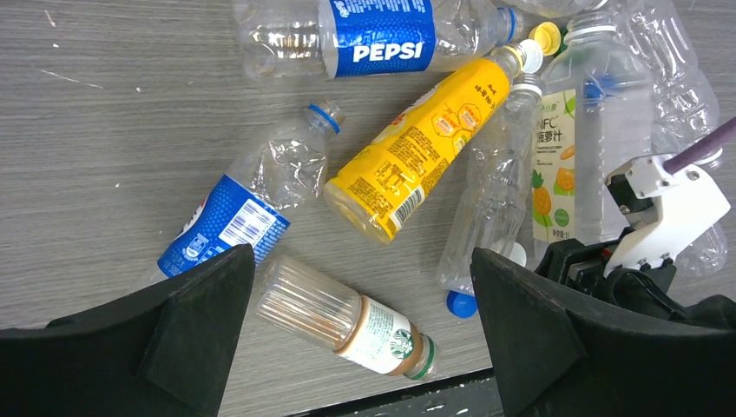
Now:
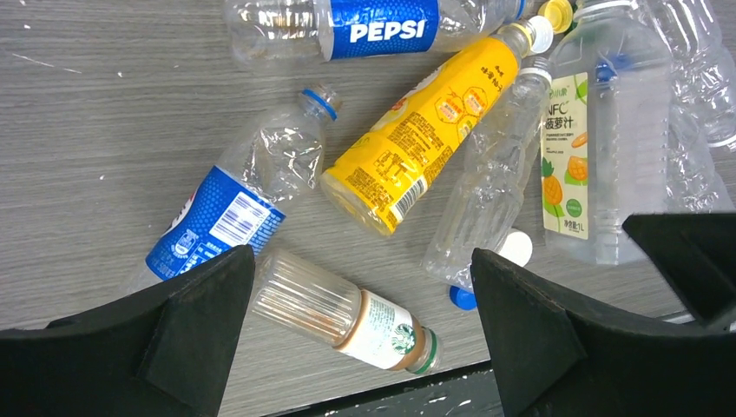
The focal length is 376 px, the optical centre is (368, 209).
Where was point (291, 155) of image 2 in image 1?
[296, 165]
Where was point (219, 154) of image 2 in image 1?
[228, 164]
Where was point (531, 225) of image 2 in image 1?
[525, 236]
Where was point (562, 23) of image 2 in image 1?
[551, 46]
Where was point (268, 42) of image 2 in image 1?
[277, 60]
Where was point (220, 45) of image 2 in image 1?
[232, 64]
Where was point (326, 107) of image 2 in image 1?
[330, 121]
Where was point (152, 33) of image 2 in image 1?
[169, 52]
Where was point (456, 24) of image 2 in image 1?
[452, 46]
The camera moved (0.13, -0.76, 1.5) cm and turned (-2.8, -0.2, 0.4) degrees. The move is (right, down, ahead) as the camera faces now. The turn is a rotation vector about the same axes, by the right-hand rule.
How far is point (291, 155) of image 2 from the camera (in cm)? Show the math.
In image 1: (296, 165)
Lens distortion: small
Without the rotation = (296, 165) rotated by (2.8, 0.2, -0.4) degrees = (296, 147)
Shift in y = 147 − 155 = -8 px, too small to triangulate
Depth by eye ≈ 25.4 cm
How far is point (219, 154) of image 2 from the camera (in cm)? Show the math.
In image 1: (228, 164)
Lens distortion: small
Without the rotation = (228, 164) rotated by (2.8, 0.2, -0.4) degrees = (228, 146)
Shift in x = 228 − 219 = 9 px, too small to triangulate
Depth by eye ≈ 28.1 cm
